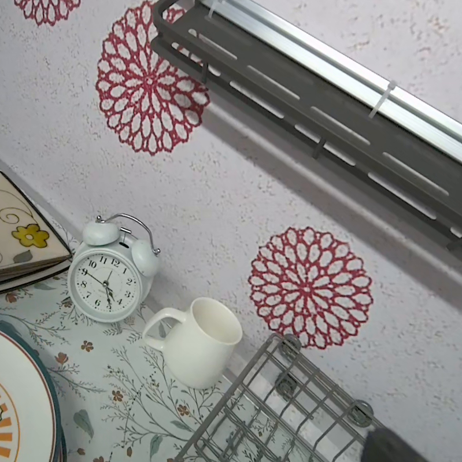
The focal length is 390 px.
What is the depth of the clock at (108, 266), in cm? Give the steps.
Actual size ≈ 10.6 cm
Endpoints: (75, 252), (150, 283)
Size in pixels = √((150 - 75)² + (283 - 252)²) = 81 px
Depth = focal length × actual size / size in pixels = 390 × 10.6 / 81 = 51.0 cm
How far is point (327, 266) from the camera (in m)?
0.537
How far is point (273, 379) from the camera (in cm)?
59.7
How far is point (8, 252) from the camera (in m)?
0.505
